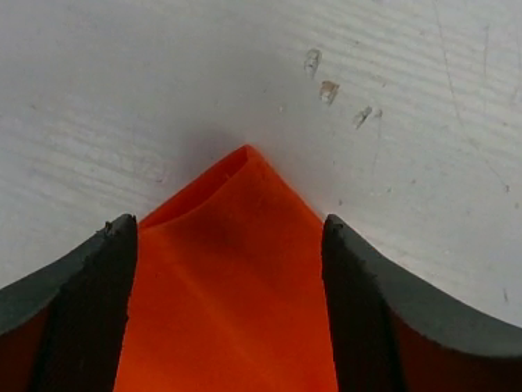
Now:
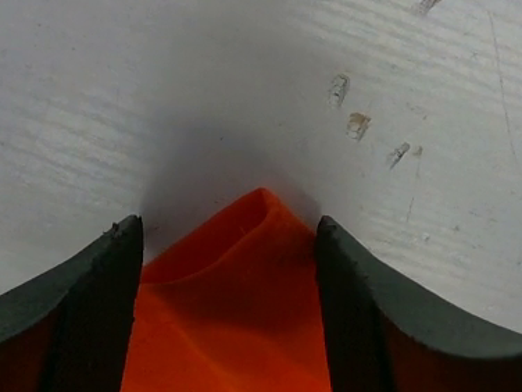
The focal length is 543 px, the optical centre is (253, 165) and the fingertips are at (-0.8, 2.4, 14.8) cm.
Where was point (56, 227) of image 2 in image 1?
[76, 181]
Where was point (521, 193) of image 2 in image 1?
[466, 151]
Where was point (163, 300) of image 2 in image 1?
[165, 242]
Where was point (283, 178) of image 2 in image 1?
[267, 136]
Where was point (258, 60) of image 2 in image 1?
[246, 37]
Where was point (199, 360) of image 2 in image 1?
[195, 299]
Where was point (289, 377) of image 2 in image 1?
[273, 314]
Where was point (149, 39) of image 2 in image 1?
[158, 19]
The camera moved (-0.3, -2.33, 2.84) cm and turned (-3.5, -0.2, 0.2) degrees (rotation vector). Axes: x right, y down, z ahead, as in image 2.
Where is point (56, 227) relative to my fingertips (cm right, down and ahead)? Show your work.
Same point in image 1: (76, 181)
Lens distortion: small
Corrected for the turn = (76, 181) rotated by (3.5, 0.2, -0.2) degrees = (78, 148)
Parallax in y = 148 - 227 = -79 px
Pixels from centre = 148 - 165 = -17 px
Depth = (focal length * move down - pixels from centre * move ahead) / parallax = (543 * (-2.33) - (-17) * 2.84) / (-79) = (-1265.19 - (-48.28)) / (-79) = -1216.91 / (-79) = 15.4 cm
Right of the camera = (x - centre x) * depth / focal length = (56 - 253) * 15.4 / 543 = -5.6 cm
Down from the camera = (y - centre y) * depth / focal length = (227 - 165) * 15.4 / 543 = 1.8 cm
From the fingertips = (right, down, depth) - fingertips = (-5.6, 1.8, 15.4) - (-0.8, 2.4, 14.8) = (-4.8, -0.6, 0.6) cm
Between the fingers? maybe
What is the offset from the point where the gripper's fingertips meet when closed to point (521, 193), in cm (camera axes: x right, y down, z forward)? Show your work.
Same point in image 1: (466, 151)
Lens distortion: small
Corrected for the turn = (466, 151) rotated by (3.5, 0.2, -0.2) degrees = (469, 117)
Parallax in y = 117 - 193 = -76 px
Pixels from centre = 117 - 165 = -48 px
Depth = (focal length * move down - pixels from centre * move ahead) / parallax = (543 * (-2.33) - (-48) * 2.84) / (-76) = (-1265.19 - (-136.32)) / (-76) = -1128.87 / (-76) = 14.9 cm
Right of the camera = (x - centre x) * depth / focal length = (521 - 253) * 14.9 / 543 = 7.4 cm
Down from the camera = (y - centre y) * depth / focal length = (193 - 165) * 14.9 / 543 = 0.8 cm
From the fingertips = (right, down, depth) - fingertips = (7.4, 0.8, 14.9) - (-0.8, 2.4, 14.8) = (8.2, -1.6, 0.1) cm
Between the fingers? no
